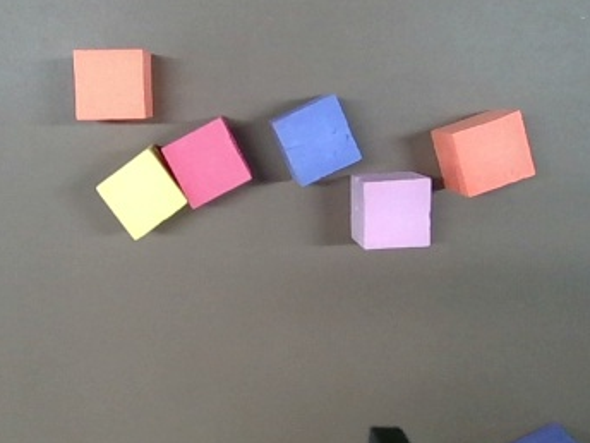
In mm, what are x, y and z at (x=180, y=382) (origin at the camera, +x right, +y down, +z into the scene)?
(-117, 164, 672)

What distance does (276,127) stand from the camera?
1.901ft

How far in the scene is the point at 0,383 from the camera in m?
0.651

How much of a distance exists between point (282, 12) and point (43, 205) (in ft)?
0.960

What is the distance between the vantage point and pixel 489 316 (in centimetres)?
69.8

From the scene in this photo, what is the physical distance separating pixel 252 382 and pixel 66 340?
7.65 inches

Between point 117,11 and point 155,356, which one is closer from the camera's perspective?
point 117,11

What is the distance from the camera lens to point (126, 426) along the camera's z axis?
67.4cm

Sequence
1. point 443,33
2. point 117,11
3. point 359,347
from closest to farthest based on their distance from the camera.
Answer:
point 117,11 → point 443,33 → point 359,347

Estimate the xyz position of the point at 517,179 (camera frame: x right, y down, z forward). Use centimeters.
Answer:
(19.3, -3.7, 61.1)

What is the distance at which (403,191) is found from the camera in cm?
60.2

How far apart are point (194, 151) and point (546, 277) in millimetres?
376

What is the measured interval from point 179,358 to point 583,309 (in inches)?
16.19

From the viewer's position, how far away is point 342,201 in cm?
65.8

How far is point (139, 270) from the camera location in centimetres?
64.7

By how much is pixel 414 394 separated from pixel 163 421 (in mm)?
259

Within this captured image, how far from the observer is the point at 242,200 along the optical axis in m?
0.646

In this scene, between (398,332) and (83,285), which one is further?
(398,332)

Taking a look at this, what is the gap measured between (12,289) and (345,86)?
0.381 m

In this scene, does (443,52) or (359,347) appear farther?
(359,347)

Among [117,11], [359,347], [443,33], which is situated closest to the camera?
[117,11]

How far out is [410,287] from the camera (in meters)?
0.682

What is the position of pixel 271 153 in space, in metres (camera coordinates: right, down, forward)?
(-0.023, -0.065, 0.642)
